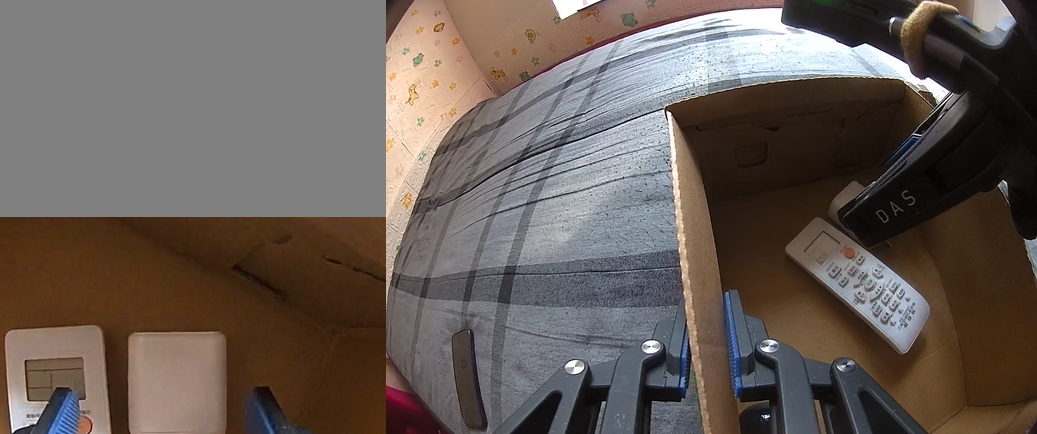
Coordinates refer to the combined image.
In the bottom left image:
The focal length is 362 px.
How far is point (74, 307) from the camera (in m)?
0.168
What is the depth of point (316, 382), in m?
0.175
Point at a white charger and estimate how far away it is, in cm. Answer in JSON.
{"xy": [176, 389], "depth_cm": 14.5}
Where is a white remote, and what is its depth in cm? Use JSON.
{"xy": [54, 351], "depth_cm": 15.5}
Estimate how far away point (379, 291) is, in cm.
10.6
